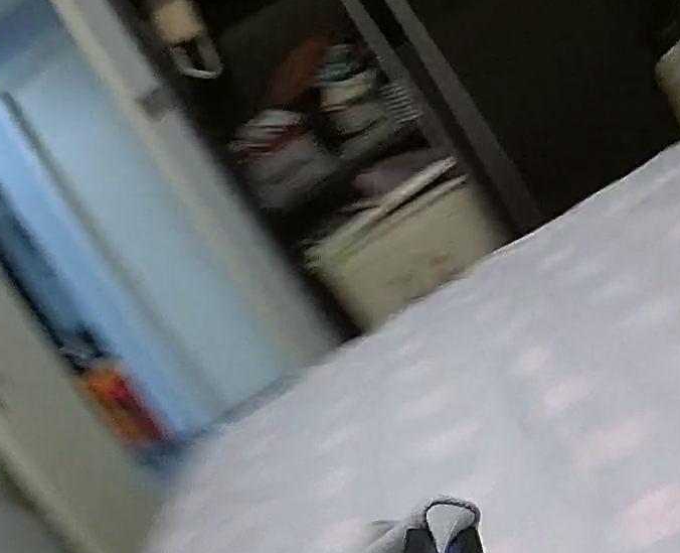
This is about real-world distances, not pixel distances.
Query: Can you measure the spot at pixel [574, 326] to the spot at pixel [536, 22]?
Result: Approximately 168 centimeters.
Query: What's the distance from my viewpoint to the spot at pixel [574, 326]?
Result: Approximately 100 centimeters.
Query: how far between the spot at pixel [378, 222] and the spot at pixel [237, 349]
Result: Approximately 129 centimeters.
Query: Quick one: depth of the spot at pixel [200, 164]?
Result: Approximately 247 centimeters.
